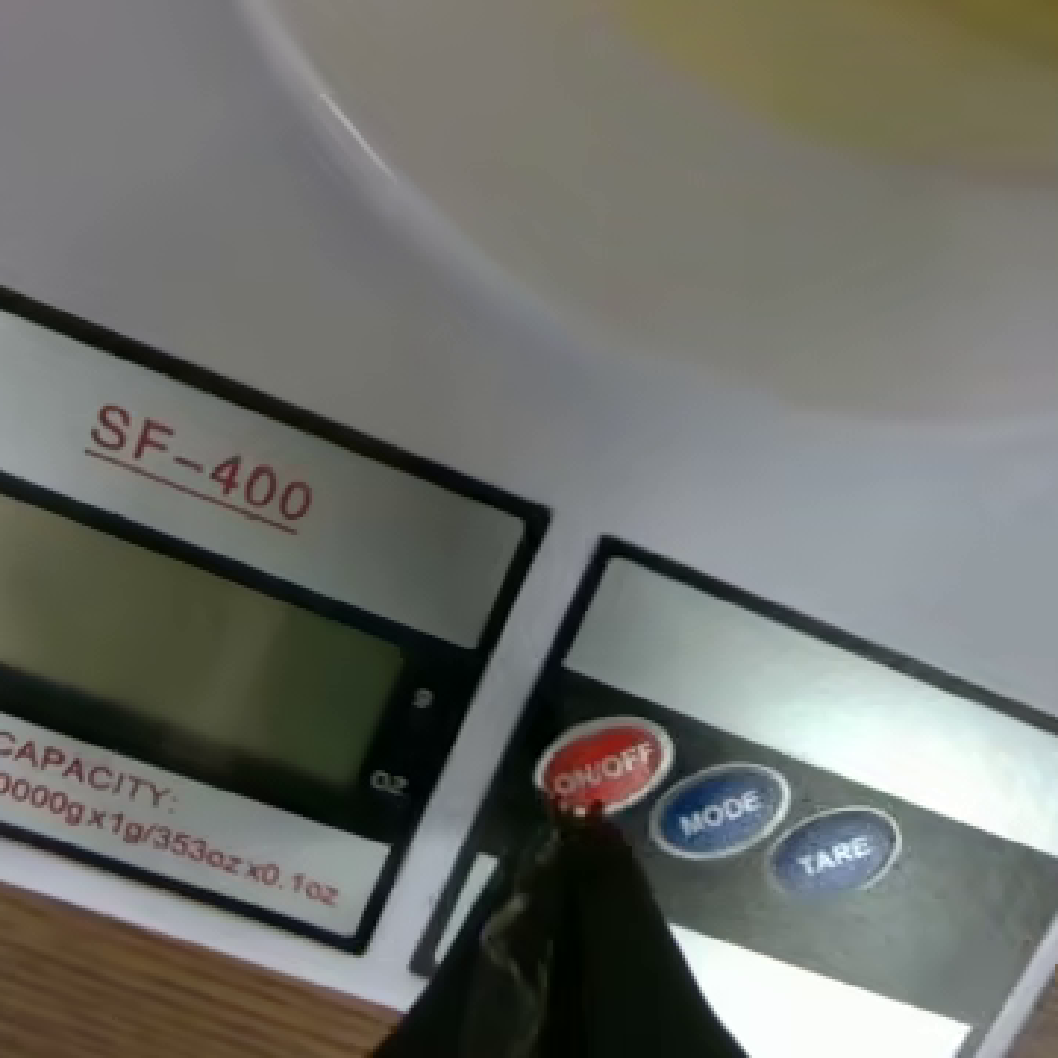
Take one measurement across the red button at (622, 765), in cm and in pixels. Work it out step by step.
Actual size ≈ 1.5 cm
Edges: (539, 765), (671, 765)
Size in pixels = 671 - 539 = 132 px
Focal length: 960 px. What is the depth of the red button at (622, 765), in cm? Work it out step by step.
Distance from the camera = focal length · actual size / size in pixels = 960 · 1.5 / 132 = 10.9 cm
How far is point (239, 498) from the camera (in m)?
0.097
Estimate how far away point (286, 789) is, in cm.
10.4
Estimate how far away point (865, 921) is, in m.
0.111
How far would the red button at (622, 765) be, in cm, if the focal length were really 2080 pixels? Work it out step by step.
Distance from the camera = focal length · actual size / size in pixels = 2080 · 1.5 / 132 = 23.6 cm
